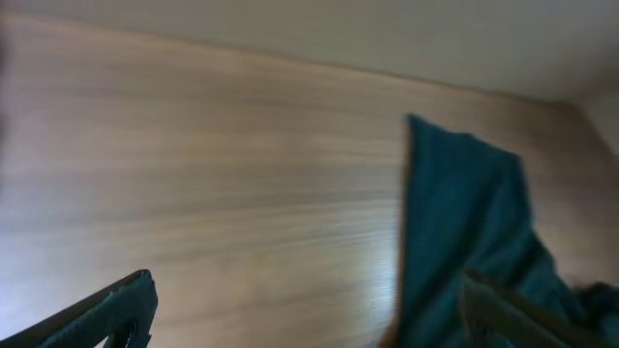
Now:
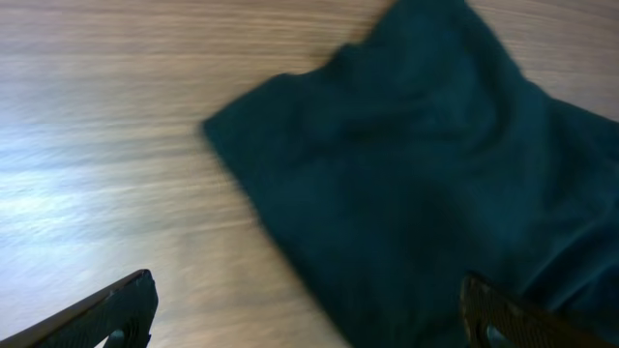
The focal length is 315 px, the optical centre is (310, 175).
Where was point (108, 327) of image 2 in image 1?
on the gripper
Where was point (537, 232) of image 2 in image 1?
[455, 253]
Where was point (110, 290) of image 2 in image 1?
on the gripper
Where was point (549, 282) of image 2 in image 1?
hidden
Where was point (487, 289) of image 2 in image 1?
on the gripper
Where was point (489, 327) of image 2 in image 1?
on the gripper
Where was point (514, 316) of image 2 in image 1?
on the gripper
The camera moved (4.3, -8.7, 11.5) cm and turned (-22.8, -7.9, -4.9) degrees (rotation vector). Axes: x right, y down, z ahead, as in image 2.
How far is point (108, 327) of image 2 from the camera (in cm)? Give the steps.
Same point in image 1: it moves with the camera, so can't triangulate
Depth ≈ 7.4 cm
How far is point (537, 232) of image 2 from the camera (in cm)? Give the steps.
Same point in image 1: (455, 253)
Lens distortion: small
Corrected for the turn = (455, 253) rotated by (22.8, 7.9, 4.9) degrees = (505, 141)
Shift in y = 141 - 232 = -91 px
Pixels from centre = 141 - 175 = -34 px
Depth = (focal length * move down - pixels from centre * move ahead) / shift = (315 * (-8.7) - (-34) * 11.5) / (-91) = (-2740.5 - (-391)) / (-91) = -2349.5 / (-91) = 25.8 cm
